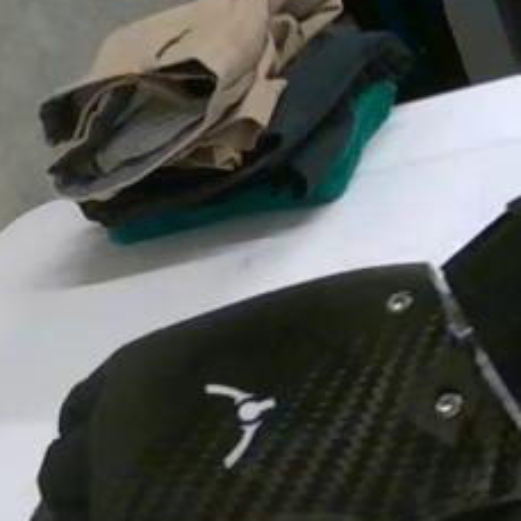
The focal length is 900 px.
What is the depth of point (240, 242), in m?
0.639
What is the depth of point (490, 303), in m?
0.204
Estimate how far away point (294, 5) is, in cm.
67.7
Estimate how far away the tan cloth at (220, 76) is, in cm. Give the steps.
Real span ≈ 22.4 cm
Opposite edges: (60, 155), (329, 23)
Apparent span = √((329 − 60)² + (155 − 23)²) = 300 px
Depth = focal length × real span / apparent span = 900 × 22.4 / 300 = 67.2 cm
